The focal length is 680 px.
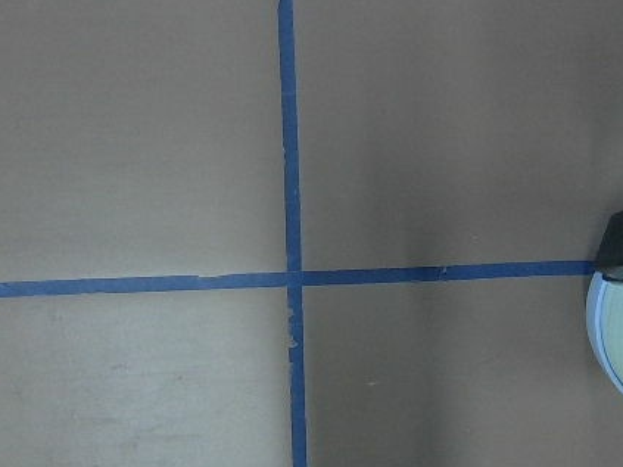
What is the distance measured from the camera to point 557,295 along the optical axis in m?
0.468

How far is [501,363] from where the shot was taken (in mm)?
470

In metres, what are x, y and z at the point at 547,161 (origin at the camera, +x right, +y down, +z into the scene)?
(0.158, -0.048, 0.462)

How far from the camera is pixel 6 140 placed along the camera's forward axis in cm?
44.9

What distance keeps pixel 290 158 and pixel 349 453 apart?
0.207m

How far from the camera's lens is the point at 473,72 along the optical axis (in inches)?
17.99

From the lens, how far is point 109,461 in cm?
46.4

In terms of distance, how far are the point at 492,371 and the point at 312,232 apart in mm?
158

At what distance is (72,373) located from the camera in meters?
0.459

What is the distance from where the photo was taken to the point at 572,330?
0.470 metres

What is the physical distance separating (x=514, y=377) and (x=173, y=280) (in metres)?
0.244

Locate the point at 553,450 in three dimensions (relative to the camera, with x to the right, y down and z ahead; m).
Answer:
(0.170, 0.153, 0.475)

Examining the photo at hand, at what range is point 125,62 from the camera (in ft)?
1.473

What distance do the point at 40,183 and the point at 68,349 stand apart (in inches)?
4.44

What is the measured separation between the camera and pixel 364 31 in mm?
453

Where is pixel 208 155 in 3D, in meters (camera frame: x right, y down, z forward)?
(-0.068, -0.051, 0.454)

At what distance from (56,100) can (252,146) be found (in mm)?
130

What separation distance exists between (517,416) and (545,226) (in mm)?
134
